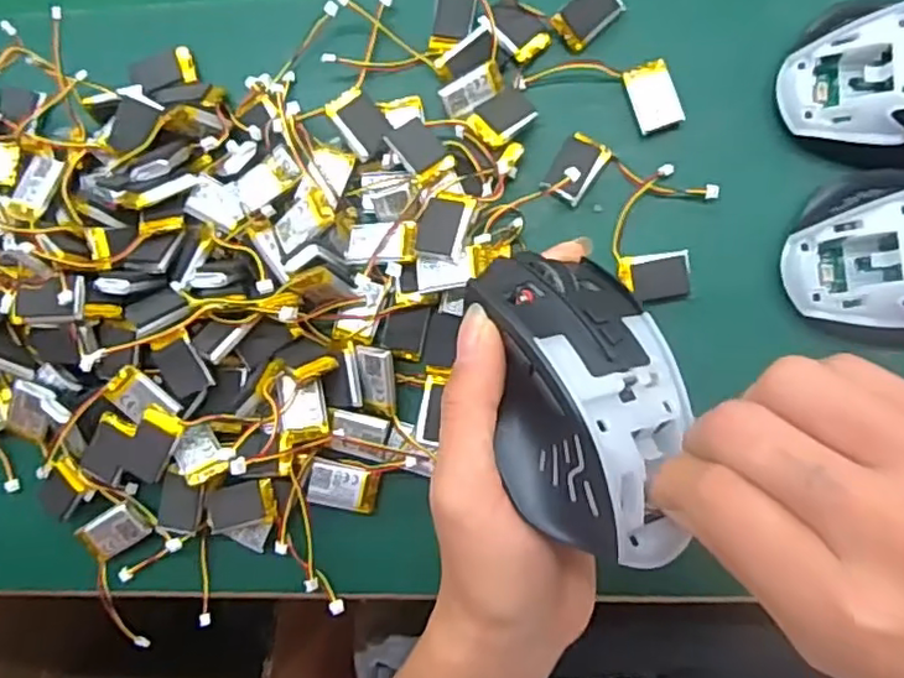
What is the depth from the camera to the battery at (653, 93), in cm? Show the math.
Edge pixels: (641, 64), (664, 129)
Real span across the view ≈ 3.2 cm
Span in pixels = sqrt((664 - 641)^2 + (129 - 64)^2) = 69 px
Focal length ≈ 730 px
Depth = focal length * real span / span in pixels = 730 * 3.2 / 69 = 33.9 cm
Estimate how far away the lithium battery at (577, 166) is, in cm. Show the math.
Edge pixels: (595, 140), (555, 195)
Real span across the view ≈ 3.2 cm
Span in pixels = sqrt((595 - 555)^2 + (195 - 140)^2) = 68 px
Depth = focal length * real span / span in pixels = 730 * 3.2 / 68 = 34.4 cm
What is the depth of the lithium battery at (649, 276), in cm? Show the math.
Edge pixels: (618, 275), (690, 275)
Real span across the view ≈ 3.3 cm
Span in pixels = 690 - 618 = 72 px
Depth = focal length * real span / span in pixels = 730 * 3.3 / 72 = 33.5 cm
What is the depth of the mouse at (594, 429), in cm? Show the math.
Edge pixels: (582, 259), (640, 569)
Real span across the view ≈ 10.8 cm
Span in pixels = sqrt((640 - 582)^2 + (569 - 259)^2) = 315 px
Depth = focal length * real span / span in pixels = 730 * 10.8 / 315 = 25.0 cm
